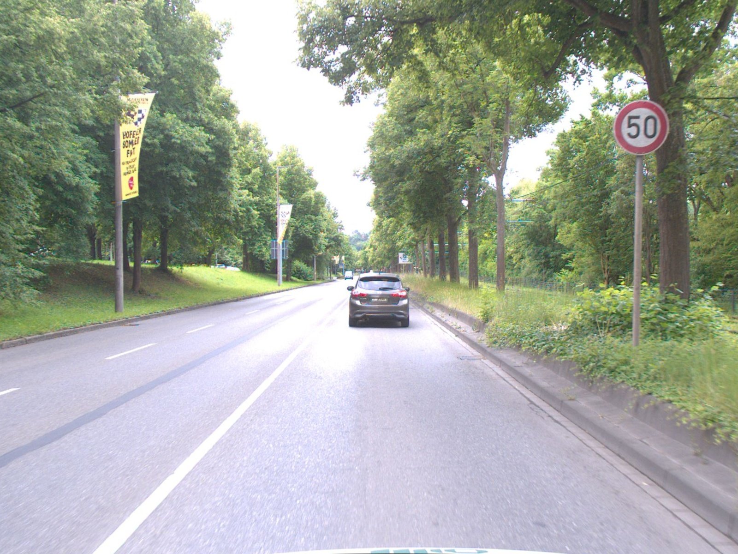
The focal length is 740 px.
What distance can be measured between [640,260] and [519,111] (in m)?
38.3

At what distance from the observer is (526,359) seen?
474 inches

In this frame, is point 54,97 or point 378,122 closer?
point 54,97

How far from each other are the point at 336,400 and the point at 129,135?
20132mm

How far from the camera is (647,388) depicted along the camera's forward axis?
23.6ft

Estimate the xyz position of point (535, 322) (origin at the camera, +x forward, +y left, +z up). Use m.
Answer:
(13.41, -3.02, -0.78)

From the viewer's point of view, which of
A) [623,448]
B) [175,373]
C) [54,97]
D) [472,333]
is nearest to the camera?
[623,448]

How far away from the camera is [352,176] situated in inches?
1657

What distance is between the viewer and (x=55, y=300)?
2807 centimetres

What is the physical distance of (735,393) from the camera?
573 centimetres

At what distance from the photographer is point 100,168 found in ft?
103

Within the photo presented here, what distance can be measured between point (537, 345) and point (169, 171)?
24668mm

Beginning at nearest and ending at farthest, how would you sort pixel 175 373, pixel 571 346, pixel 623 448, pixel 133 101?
pixel 623 448 → pixel 571 346 → pixel 175 373 → pixel 133 101

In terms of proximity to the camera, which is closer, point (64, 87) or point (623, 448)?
point (623, 448)

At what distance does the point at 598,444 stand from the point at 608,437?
0.83ft

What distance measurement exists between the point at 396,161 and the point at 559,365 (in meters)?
23.6

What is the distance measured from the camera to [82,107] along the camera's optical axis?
62.0 feet

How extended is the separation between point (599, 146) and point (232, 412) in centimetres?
5009

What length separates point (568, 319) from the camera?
1364 cm

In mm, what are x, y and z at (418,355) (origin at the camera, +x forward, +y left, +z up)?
(13890, -919, -1402)

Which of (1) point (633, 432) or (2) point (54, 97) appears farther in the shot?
(2) point (54, 97)

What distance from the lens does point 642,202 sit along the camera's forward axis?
47.3 metres

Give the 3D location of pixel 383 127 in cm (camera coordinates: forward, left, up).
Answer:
(3477, -70, 664)
